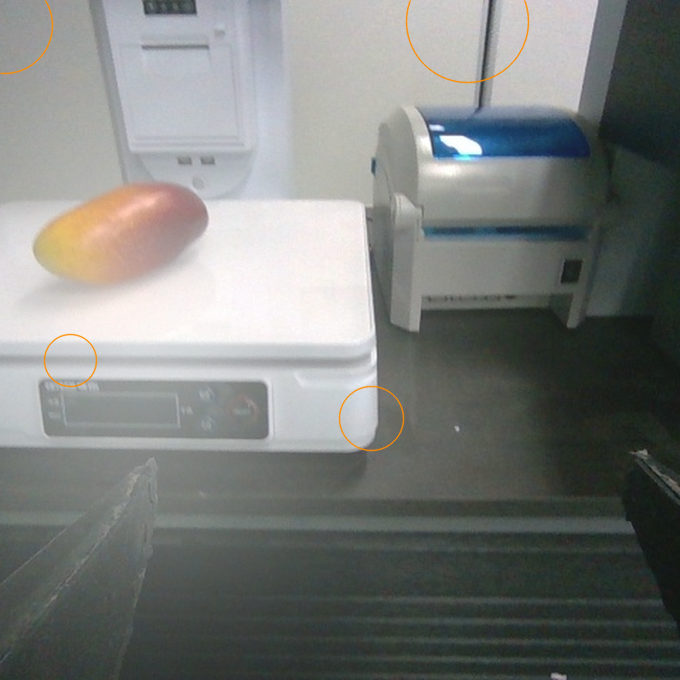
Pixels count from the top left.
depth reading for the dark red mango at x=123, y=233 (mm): 358
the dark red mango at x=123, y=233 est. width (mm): 57
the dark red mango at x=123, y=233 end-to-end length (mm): 114
